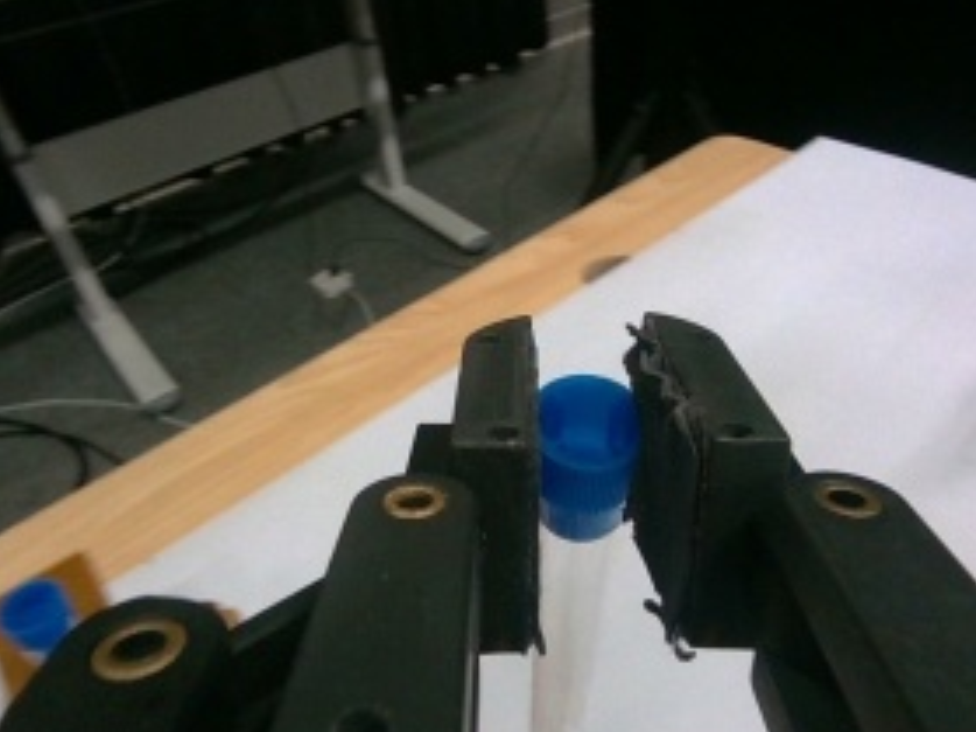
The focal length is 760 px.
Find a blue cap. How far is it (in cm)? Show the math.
Pixel: (589, 415)
Edges: (589, 376), (589, 537)
Size in pixels = 537 - 376 = 161 px
Real size ~ 2.1 cm
Distance = focal length * real size / size in pixels = 760 * 2.1 / 161 = 9.9 cm
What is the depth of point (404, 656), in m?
0.05
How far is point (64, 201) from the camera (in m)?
1.50
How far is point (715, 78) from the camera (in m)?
1.47
